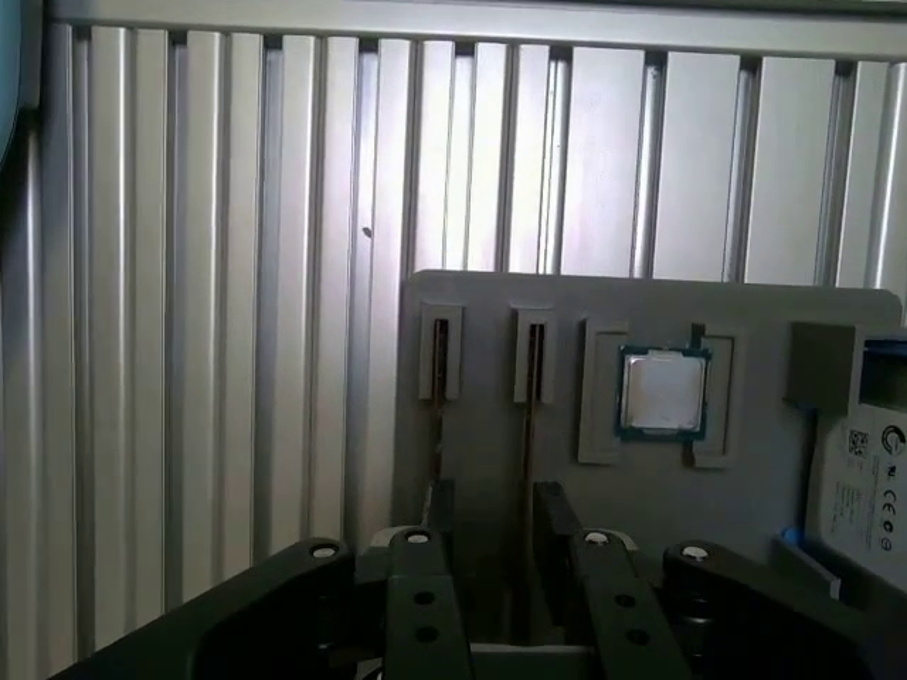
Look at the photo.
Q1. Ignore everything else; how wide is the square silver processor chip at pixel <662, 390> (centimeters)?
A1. It measures about 3.3 cm.

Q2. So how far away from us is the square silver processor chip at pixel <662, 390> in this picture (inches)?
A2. That's 8.7 in.

